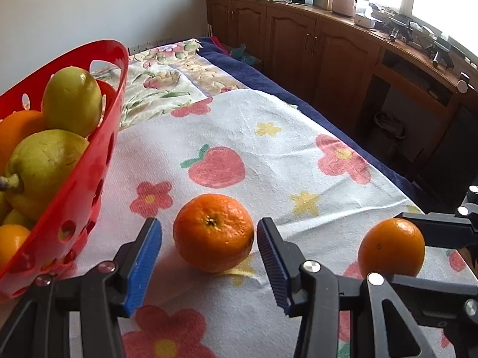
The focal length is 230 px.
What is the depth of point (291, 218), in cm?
15.2
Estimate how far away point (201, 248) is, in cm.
10.5
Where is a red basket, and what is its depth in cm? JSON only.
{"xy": [58, 237], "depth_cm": 7.1}
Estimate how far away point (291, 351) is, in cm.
9.0
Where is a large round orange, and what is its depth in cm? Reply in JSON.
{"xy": [213, 227], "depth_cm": 10.8}
